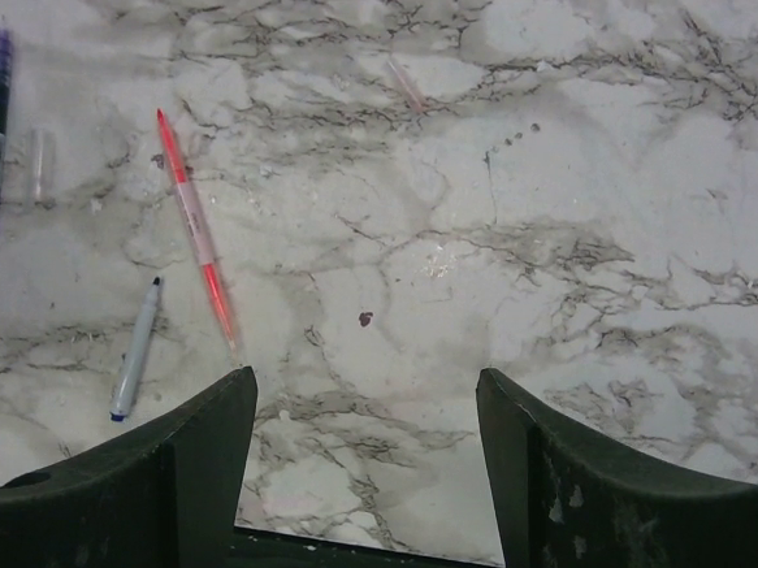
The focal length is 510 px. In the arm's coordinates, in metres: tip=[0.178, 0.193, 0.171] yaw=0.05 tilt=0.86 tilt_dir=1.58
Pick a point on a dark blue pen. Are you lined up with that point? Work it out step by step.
Dark blue pen: at (0, 46)
Going straight down, the gripper lands at: (367, 345)
Offset right in the picture ≈ -0.204 m
Offset up in the picture ≈ 0.174 m
Picture right, in the arm's axes = (cos(yaw), sin(yaw)) = (cos(0.05), sin(0.05)) = (0.999, 0.050)
Picture up, in the arm's axes = (-sin(yaw), cos(yaw)) = (-0.050, 0.999)
Move = offset right × picture right + offset up × picture up = -0.204 × (0.999, 0.050) + 0.174 × (-0.050, 0.999) = (-0.212, 0.164) m
New position = tip + move = (0.178, 0.193) + (-0.212, 0.164) = (-0.034, 0.357) m
Length of the move = √((-0.212)² + 0.164²) = 0.268 m
Lined up (within 0.02 m)? 0.268 ≥ 0.02, so no
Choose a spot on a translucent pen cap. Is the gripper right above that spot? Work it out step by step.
Translucent pen cap: at (40, 139)
Going straight down, the gripper lands at: (367, 345)
Offset right in the picture ≈ -0.187 m
Offset up in the picture ≈ 0.124 m
Picture right, in the arm's axes = (cos(yaw), sin(yaw)) = (cos(0.05), sin(0.05)) = (0.999, 0.050)
Picture up, in the arm's axes = (-sin(yaw), cos(yaw)) = (-0.050, 0.999)
Move = offset right × picture right + offset up × picture up = -0.187 × (0.999, 0.050) + 0.124 × (-0.050, 0.999) = (-0.193, 0.115) m
New position = tip + move = (0.178, 0.193) + (-0.193, 0.115) = (-0.015, 0.308) m
Length of the move = √((-0.193)² + 0.115²) = 0.225 m
Lined up (within 0.02 m)? 0.225 ≥ 0.02, so no
